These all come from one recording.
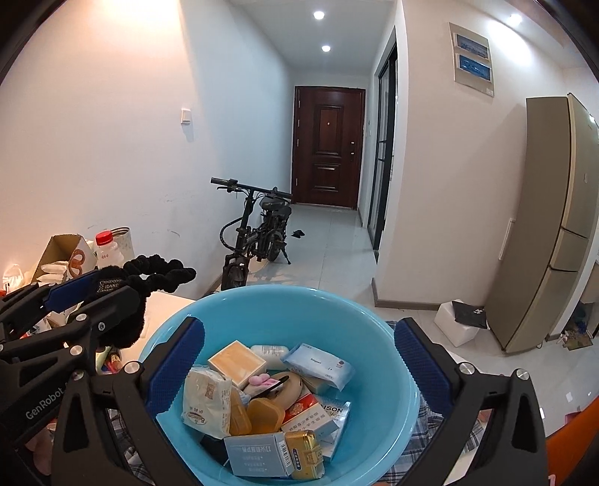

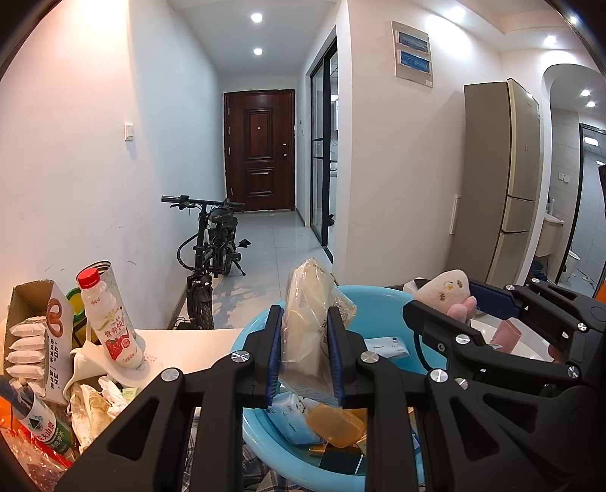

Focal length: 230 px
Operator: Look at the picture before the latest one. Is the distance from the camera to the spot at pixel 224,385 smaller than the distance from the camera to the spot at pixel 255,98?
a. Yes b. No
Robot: a.
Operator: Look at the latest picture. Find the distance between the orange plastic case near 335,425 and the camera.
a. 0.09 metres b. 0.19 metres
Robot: b.
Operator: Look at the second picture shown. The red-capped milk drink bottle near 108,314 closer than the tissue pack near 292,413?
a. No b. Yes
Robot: a.
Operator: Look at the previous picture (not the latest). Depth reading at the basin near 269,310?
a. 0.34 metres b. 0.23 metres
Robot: a.
